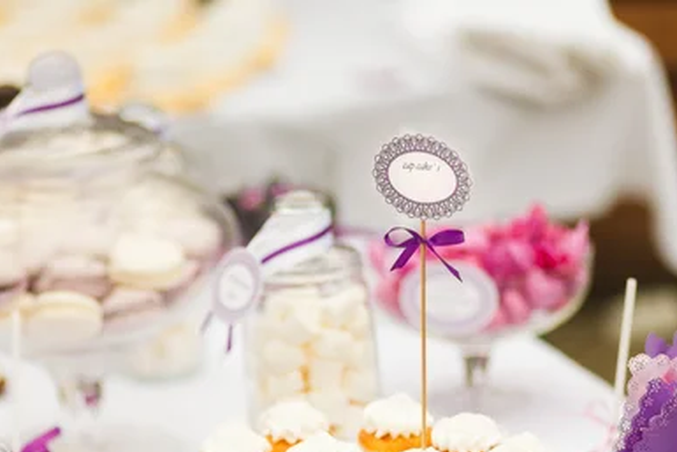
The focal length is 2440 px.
Please work out how wide the jar with marshmallow located at 312,322 is. I need it in meters. 0.10m
Length of the straight line joining the glass dome lid located at 64,226 and the thin wooden stick located at 424,347? I need it in meters. 0.40m
